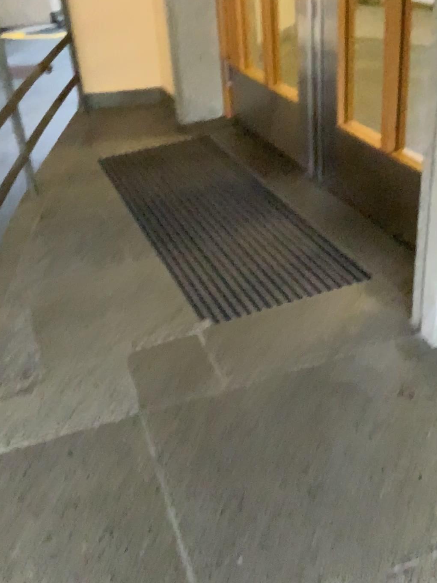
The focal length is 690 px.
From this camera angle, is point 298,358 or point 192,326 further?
point 192,326

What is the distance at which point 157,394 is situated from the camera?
6.63 feet

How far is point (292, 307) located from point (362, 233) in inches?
23.0

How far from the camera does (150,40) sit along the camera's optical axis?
4249mm

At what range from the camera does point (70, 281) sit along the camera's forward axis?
2590 mm

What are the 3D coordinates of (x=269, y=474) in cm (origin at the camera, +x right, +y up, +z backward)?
(13, -45, -173)

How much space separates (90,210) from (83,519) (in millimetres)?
1734

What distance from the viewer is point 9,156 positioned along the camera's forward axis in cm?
296

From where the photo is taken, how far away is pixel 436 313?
204cm

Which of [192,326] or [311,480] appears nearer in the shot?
[311,480]

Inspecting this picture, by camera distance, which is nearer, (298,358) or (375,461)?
(375,461)

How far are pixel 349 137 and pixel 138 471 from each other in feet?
5.52

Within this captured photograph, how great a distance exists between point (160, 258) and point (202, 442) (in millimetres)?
1000

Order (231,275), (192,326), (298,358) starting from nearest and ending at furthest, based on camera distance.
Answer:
(298,358)
(192,326)
(231,275)

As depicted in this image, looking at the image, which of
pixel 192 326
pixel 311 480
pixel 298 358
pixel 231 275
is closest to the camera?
pixel 311 480

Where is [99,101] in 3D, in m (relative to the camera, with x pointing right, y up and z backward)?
(-0.78, 1.24, -4.42)

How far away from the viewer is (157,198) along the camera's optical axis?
10.4 ft

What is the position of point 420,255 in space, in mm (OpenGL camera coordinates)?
(580, 103, -1981)

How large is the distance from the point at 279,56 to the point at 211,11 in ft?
2.46

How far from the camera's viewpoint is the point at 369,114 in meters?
3.83

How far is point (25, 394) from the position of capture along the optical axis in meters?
2.07

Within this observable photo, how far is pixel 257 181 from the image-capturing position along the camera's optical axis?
3.25 m

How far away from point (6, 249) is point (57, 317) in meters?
0.64
